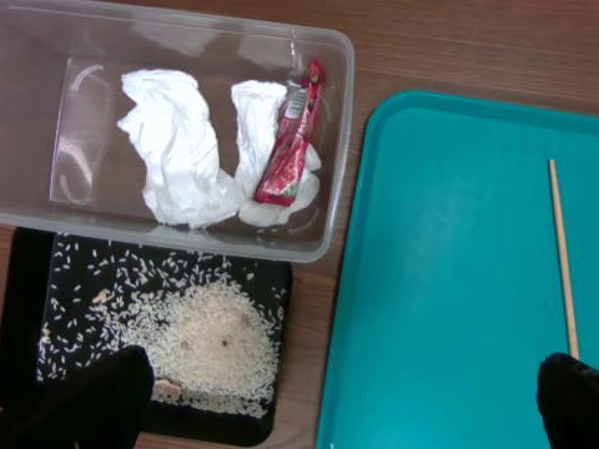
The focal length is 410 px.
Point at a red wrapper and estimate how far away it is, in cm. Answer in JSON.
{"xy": [286, 144], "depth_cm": 36.8}
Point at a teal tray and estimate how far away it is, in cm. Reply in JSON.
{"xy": [446, 313], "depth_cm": 40.3}
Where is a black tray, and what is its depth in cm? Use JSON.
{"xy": [21, 324], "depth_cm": 39.2}
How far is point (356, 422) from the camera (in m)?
0.403
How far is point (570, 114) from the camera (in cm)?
39.2
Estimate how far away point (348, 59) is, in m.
0.312
